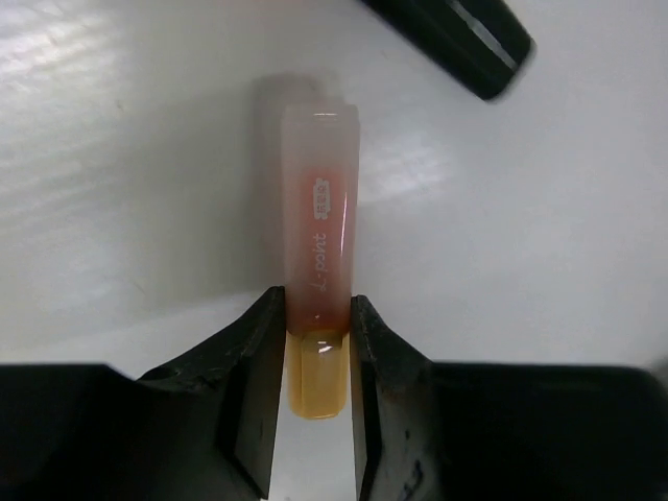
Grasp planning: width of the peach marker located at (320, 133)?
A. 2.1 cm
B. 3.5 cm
A
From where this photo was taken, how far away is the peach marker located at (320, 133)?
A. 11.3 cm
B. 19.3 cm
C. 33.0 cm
A
